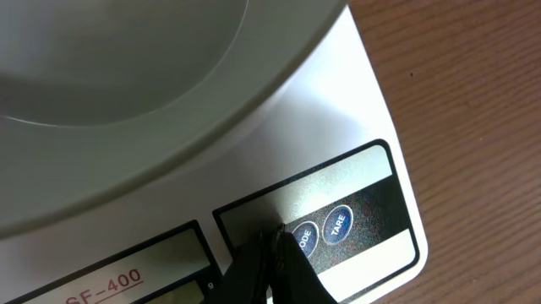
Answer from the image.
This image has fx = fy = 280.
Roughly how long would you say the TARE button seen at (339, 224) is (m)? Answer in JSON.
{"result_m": 0.016}

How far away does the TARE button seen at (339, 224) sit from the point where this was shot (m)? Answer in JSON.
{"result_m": 0.102}

